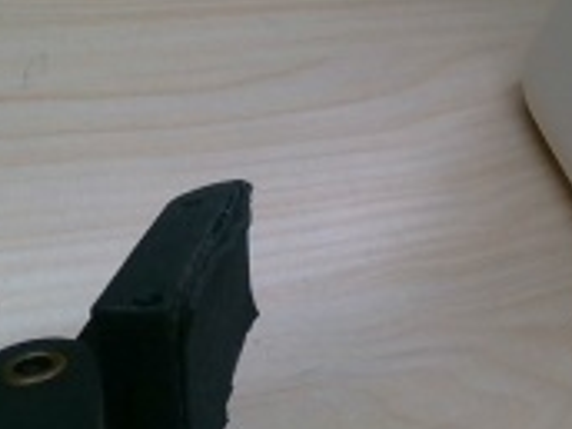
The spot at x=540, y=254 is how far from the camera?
0.234 meters

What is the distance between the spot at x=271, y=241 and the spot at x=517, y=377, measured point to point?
0.084 meters

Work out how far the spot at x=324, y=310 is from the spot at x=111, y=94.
0.100 meters

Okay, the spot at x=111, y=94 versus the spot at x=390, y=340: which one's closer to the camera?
the spot at x=390, y=340

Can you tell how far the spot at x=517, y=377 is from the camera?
0.208 meters

